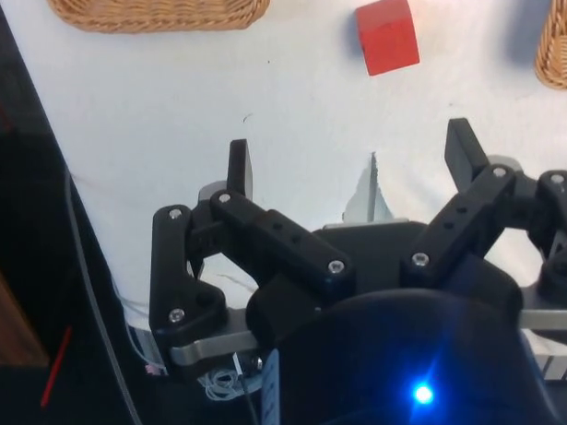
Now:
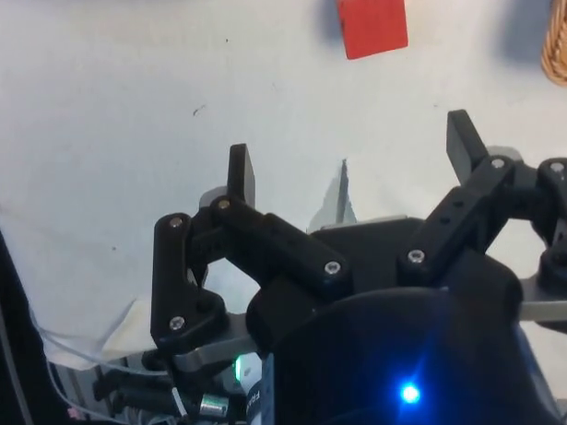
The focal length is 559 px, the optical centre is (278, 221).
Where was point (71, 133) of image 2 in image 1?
[144, 140]
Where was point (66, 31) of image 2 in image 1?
[138, 61]
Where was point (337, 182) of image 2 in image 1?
[368, 171]
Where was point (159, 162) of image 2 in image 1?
[215, 161]
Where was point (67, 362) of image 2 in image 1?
[144, 326]
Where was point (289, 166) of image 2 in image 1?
[325, 160]
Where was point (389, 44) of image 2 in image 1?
[404, 62]
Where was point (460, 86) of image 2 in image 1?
[471, 87]
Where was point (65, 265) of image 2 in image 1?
[141, 247]
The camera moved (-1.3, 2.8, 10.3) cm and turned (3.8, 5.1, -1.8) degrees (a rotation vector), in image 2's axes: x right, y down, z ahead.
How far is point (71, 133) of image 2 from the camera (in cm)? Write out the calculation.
Same point in image 1: (144, 140)
Lens distortion: small
Corrected for the turn = (144, 140) rotated by (-3.8, -5.1, 1.8) degrees = (93, 171)
Disparity in y = 171 - 133 = 38 px
Pixels from centre = 171 - 221 = -50 px
Depth = (focal length * move down - pixels from centre * move ahead) / disparity = (559 * 2.8 - (-50) * 10.3) / 38 = (1565.2 - (-515)) / 38 = 2080.2 / 38 = 54.7 cm
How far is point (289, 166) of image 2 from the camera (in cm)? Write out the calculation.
Same point in image 1: (325, 160)
Lens distortion: small
Corrected for the turn = (325, 160) rotated by (-3.8, -5.1, 1.8) degrees = (276, 198)
Disparity in y = 198 - 166 = 32 px
Pixels from centre = 198 - 221 = -23 px
Depth = (focal length * move down - pixels from centre * move ahead) / disparity = (559 * 2.8 - (-23) * 10.3) / 32 = (1565.2 - (-236.9)) / 32 = 1802.1 / 32 = 56.3 cm
